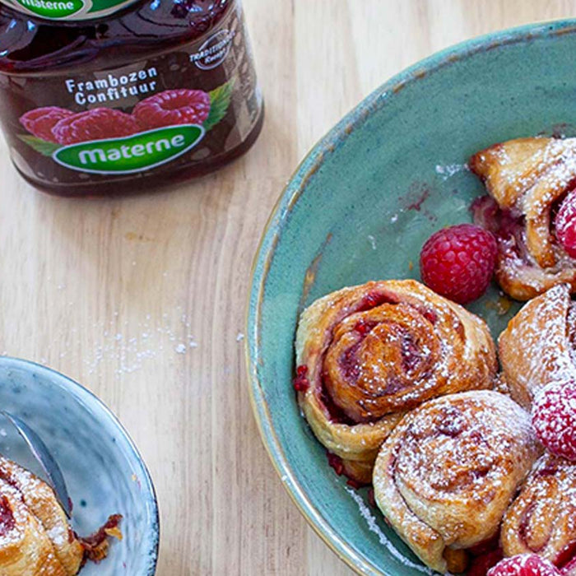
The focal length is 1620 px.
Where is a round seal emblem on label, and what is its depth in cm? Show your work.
Pixel: (213, 50)
Endpoints: (197, 67), (232, 32)
Apparent size = √((232 - 197)² + (67 - 32)²) = 49 px
Real size ≈ 1.6 cm
Distance from the camera = focal length · real size / apparent size = 1620 · 1.6 / 49 = 52.9 cm
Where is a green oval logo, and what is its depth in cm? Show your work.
Pixel: (131, 150)
Endpoints: (58, 162), (203, 136)
Apparent size = √((203 - 58)² + (162 - 136)²) = 147 px
Real size ≈ 5.0 cm
Distance from the camera = focal length · real size / apparent size = 1620 · 5.0 / 147 = 55.1 cm
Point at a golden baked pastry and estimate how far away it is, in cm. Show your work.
Pixel: (383, 362)
Endpoints: (303, 410), (471, 313)
Apparent size = √((471 - 303)² + (410 - 313)²) = 194 px
Real size ≈ 6.0 cm
Distance from the camera = focal length · real size / apparent size = 1620 · 6.0 / 194 = 50.1 cm
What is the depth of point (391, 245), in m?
0.549
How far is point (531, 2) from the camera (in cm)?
59.3
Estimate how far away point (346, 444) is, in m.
0.496
